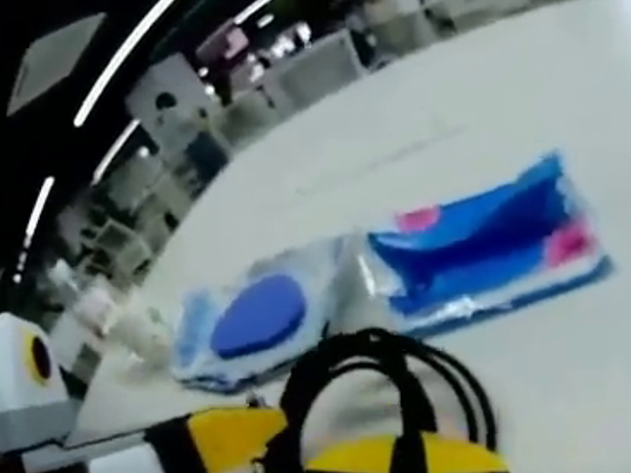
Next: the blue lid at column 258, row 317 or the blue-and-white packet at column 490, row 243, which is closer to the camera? the blue-and-white packet
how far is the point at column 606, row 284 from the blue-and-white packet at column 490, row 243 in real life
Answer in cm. 7.1 cm
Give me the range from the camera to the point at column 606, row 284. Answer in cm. 13.4 cm
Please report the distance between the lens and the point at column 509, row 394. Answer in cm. 13.2 cm
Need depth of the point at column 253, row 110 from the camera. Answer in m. 2.764 m
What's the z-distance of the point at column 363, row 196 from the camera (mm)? 362 mm
